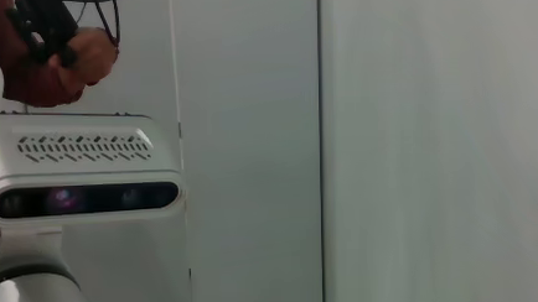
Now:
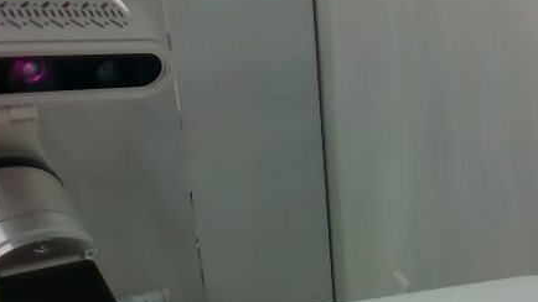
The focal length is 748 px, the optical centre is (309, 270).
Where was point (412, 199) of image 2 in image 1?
[406, 296]
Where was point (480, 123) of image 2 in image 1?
[473, 230]
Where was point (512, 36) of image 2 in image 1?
[505, 153]
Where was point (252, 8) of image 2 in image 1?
[261, 106]
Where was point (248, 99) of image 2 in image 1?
[252, 190]
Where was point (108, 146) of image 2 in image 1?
[114, 228]
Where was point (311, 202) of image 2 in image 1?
[308, 291]
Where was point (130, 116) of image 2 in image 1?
hidden
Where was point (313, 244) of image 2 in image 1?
out of view
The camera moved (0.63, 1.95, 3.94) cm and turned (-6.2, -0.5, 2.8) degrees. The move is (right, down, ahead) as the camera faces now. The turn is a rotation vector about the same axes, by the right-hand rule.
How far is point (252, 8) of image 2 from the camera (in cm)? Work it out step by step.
Match in image 1: (261, 106)
Lens distortion: small
With the camera's turn undone = (261, 106) rotated by (6.2, 0.5, -2.8) degrees = (256, 21)
Parallax in y = 21 - 8 = 13 px
Pixels from centre = 21 - 270 = -249 px
Depth = (focal length * move down - pixels from centre * move ahead) / parallax = (748 * 1.95 - (-249) * 3.94) / 13 = (1458.6 - (-981.06)) / 13 = 2439.66 / 13 = 187.7 cm
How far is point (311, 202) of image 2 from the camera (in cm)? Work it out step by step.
Match in image 1: (308, 291)
Lens distortion: small
With the camera's turn undone = (308, 291) rotated by (6.2, 0.5, -2.8) degrees = (314, 210)
Parallax in y = 210 - 202 = 8 px, too small to triangulate
Estimated depth ≈ 209.3 cm
